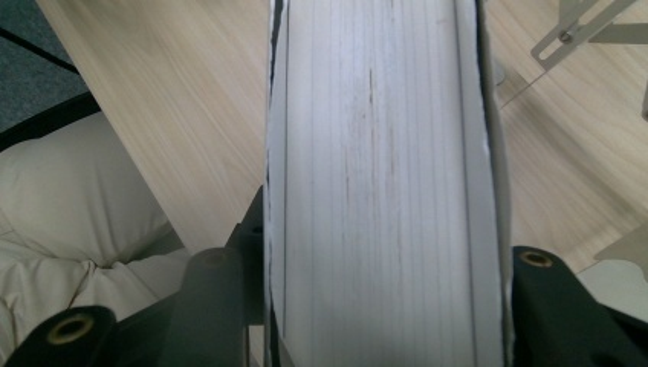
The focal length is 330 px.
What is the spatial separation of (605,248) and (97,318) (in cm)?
34.2

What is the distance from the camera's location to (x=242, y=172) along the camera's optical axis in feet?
0.99

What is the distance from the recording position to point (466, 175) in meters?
0.07

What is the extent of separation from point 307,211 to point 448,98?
0.04 metres

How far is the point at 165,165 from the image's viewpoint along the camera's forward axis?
1.014 ft

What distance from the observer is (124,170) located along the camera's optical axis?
1.389ft

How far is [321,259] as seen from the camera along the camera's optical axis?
0.07 meters

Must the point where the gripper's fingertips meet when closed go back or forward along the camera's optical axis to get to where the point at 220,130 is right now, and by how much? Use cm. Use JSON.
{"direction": "forward", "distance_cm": 19.8}

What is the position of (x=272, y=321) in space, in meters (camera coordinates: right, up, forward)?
(-0.010, -0.029, 0.068)

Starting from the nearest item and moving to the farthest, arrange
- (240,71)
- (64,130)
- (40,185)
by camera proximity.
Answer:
(240,71), (40,185), (64,130)

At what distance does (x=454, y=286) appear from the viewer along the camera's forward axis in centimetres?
6.4

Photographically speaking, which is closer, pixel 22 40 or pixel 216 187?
pixel 216 187

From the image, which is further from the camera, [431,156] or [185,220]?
[185,220]

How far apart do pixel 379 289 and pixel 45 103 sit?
1402 millimetres

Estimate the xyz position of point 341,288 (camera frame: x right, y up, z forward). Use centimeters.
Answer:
(0.4, -2.1, 6.7)

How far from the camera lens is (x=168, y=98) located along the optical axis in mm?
321

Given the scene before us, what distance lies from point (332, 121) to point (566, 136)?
0.30 metres

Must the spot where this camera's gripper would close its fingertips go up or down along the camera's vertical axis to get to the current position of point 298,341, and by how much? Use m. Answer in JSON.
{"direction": "down", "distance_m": 0.026}

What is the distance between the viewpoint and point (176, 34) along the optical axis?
333 mm

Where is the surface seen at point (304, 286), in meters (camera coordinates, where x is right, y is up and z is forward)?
(-0.004, -0.021, 0.067)

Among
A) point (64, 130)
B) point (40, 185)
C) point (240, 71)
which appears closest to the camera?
point (240, 71)

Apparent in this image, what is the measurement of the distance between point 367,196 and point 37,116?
0.64 m

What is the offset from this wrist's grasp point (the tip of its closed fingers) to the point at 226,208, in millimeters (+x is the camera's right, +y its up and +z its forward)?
(-95, -17, 185)

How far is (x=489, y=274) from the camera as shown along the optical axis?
6.4 centimetres

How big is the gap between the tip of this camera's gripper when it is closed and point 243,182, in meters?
0.20

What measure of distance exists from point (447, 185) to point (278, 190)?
0.03 metres
